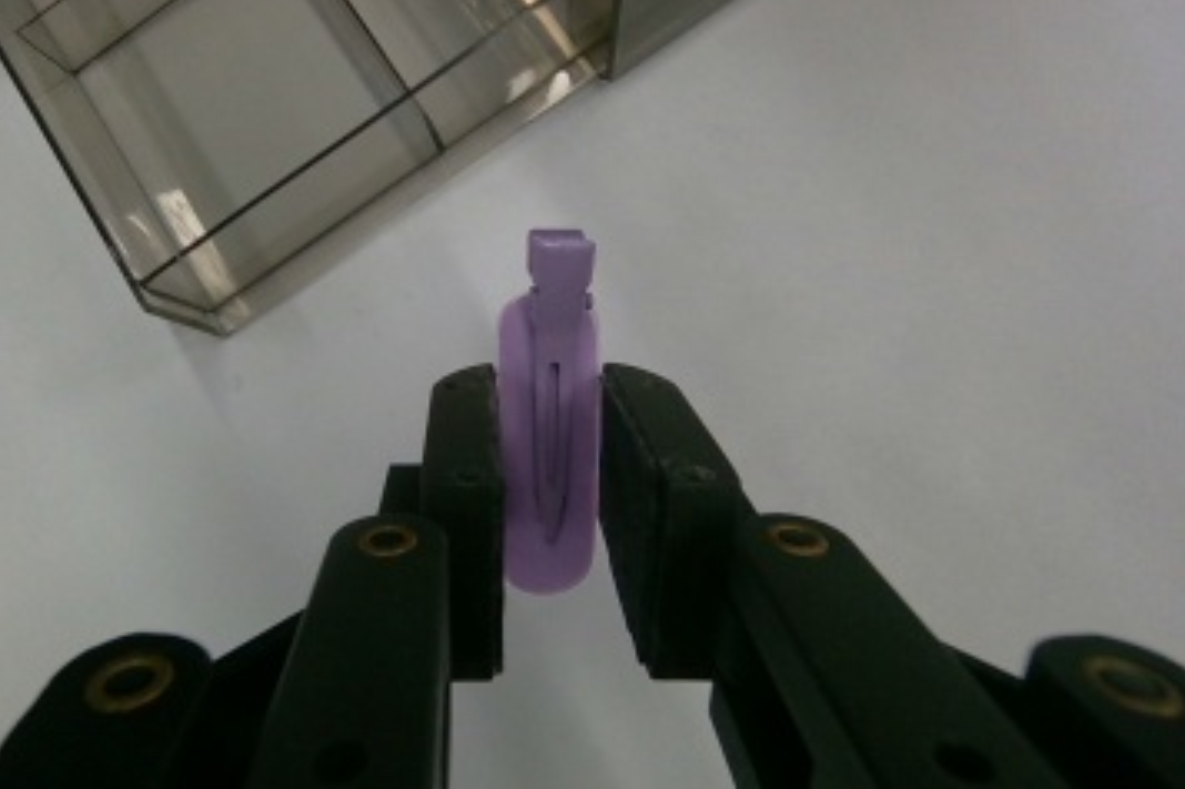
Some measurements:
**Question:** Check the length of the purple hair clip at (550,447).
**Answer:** ~4.7 cm.

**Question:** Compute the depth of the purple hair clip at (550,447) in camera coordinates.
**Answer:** ~9.3 cm.

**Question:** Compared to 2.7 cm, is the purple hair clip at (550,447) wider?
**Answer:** No.

